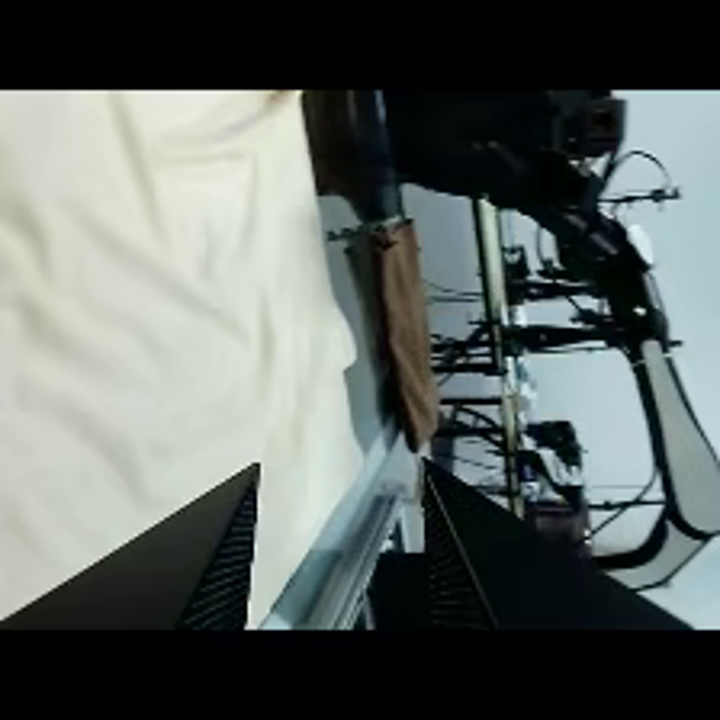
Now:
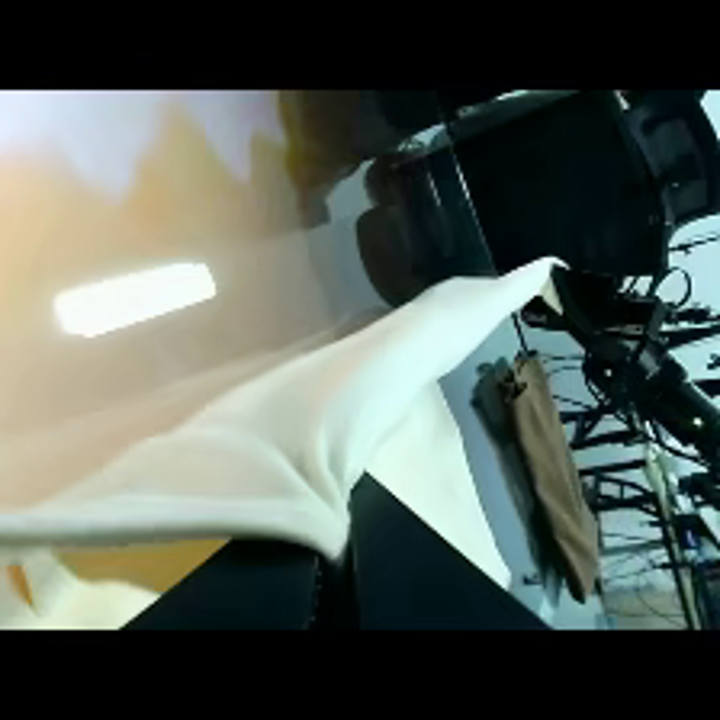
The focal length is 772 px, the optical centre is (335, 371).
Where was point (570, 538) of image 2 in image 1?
[413, 394]
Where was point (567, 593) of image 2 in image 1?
[402, 440]
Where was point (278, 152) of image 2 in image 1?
out of view
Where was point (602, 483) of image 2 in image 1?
[460, 413]
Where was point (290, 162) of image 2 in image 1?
out of view
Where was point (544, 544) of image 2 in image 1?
[389, 393]
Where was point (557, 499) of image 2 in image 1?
[408, 355]
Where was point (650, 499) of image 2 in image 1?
[499, 431]
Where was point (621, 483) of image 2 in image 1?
[477, 415]
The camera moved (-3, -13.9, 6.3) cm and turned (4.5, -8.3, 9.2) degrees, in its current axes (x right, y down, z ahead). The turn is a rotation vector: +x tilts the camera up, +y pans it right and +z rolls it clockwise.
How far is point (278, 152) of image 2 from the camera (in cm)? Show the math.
Match in image 1: out of view, so can't triangulate
Depth by eye ≈ 55.6 cm
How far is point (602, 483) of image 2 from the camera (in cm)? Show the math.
Match in image 1: (460, 413)
Lens distortion: small
With the camera's turn undone = (460, 413) rotated by (-4.5, 8.3, -9.2) degrees = (590, 446)
Disparity in y = 446 − 483 = -37 px
Pixels from centre = 446 − 371 = 75 px
Depth = (focal length × move down − pixels from centre × move ahead) ÷ disparity = (772 × (-13.9) − 75 × 6.3) ÷ (-37) = (-10730.8 − 472.5) ÷ (-37) = -11203.3 ÷ (-37) = 302.8 cm
